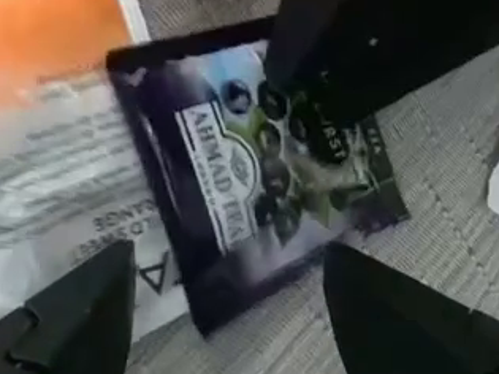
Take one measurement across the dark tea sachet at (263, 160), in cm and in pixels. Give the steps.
True size ~ 6.7 cm
Opposite edges: (219, 29), (302, 272)
Size in pixels = sqrt((302 - 219)**2 + (272 - 29)**2) = 257 px
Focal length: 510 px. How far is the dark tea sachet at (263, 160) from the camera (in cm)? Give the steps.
Depth = focal length * true size / size in pixels = 510 * 6.7 / 257 = 13.3 cm
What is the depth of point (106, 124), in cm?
11.7
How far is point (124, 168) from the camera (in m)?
0.119
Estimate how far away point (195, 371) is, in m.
0.126
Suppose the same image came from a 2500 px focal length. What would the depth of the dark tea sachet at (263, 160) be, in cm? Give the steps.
Depth = focal length * true size / size in pixels = 2500 * 6.7 / 257 = 65.2 cm
